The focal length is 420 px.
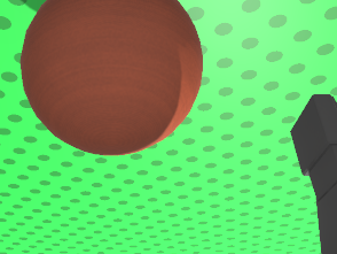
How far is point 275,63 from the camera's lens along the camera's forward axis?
0.593 ft

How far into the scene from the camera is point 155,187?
0.279m

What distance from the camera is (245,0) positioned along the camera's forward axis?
0.149 meters

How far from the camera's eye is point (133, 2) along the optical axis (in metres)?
0.106

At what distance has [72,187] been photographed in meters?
0.272

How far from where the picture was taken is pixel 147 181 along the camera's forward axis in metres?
0.271

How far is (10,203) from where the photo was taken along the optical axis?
28.6cm

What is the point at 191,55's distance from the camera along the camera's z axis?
0.378ft
